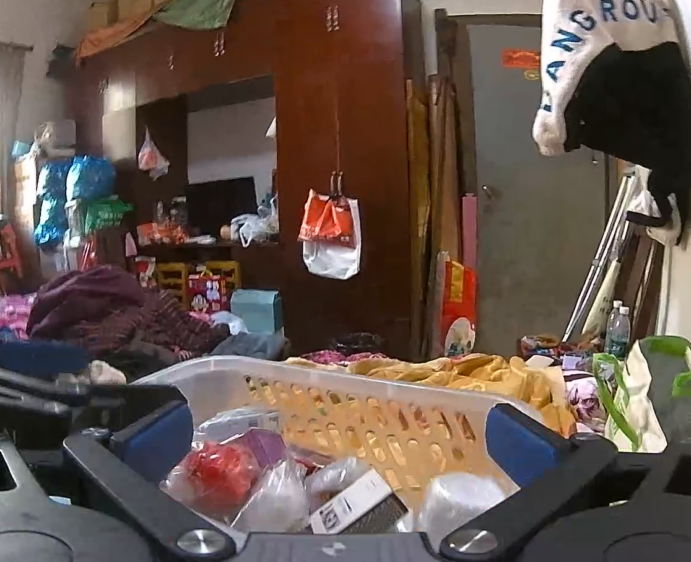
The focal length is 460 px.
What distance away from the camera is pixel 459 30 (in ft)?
8.42

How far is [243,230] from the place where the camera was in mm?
2801

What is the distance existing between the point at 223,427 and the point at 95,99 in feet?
12.23

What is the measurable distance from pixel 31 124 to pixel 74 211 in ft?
3.93

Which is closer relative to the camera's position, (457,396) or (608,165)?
(457,396)

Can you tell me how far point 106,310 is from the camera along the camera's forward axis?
133.1 centimetres

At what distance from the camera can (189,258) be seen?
116.65 inches

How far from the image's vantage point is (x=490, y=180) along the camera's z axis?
2.53 metres

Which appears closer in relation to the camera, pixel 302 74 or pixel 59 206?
pixel 302 74

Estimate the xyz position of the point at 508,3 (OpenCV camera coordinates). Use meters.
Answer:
(1.041, -1.778, 2.435)

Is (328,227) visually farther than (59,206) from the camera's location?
No

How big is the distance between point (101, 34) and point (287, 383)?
3.84 m

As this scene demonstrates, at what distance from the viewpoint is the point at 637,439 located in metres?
0.59

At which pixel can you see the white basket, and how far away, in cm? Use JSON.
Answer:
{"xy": [377, 382], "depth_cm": 32.6}

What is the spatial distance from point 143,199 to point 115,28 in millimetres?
1447

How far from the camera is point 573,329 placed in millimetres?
1706

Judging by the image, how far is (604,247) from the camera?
1.66 m

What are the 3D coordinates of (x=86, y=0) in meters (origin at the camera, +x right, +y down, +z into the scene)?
(-2.361, -2.608, 3.173)
